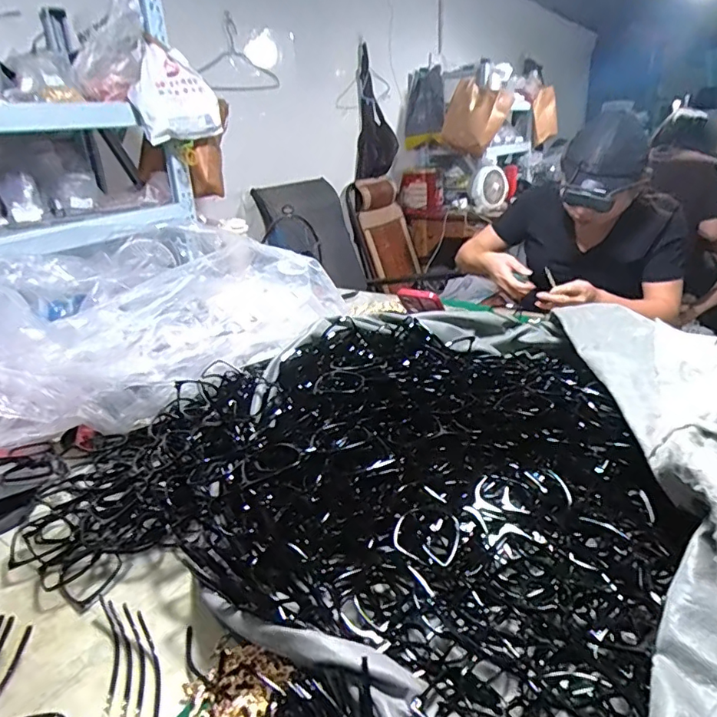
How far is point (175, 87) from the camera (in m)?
1.19
